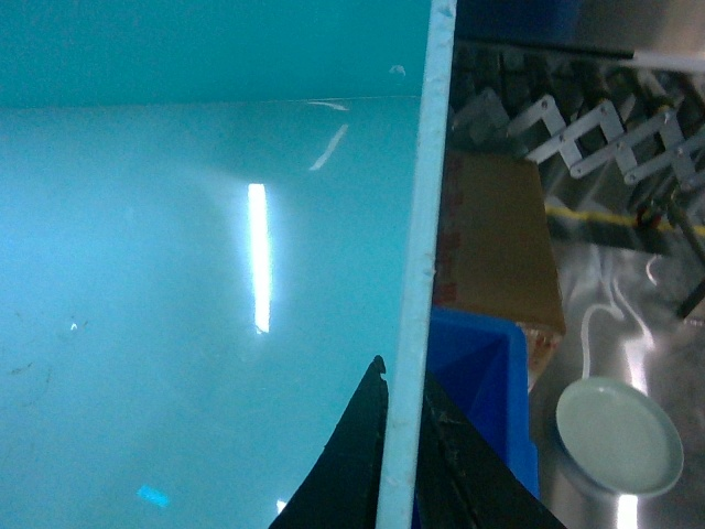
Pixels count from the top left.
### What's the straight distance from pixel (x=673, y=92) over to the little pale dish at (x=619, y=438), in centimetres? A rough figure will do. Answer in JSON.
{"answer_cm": 74}

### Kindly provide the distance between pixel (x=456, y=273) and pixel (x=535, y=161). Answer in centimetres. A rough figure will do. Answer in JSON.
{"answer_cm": 44}

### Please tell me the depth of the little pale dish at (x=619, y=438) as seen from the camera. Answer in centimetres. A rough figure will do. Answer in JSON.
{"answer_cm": 71}

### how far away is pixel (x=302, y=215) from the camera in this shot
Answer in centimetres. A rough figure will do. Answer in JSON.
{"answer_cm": 17}

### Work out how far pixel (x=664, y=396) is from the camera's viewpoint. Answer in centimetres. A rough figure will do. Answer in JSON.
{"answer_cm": 77}

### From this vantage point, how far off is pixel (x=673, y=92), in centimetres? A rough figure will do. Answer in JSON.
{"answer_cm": 94}

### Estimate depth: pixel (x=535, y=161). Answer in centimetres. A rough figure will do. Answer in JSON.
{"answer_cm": 99}

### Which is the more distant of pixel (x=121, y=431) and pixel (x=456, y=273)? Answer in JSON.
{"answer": "pixel (x=456, y=273)"}

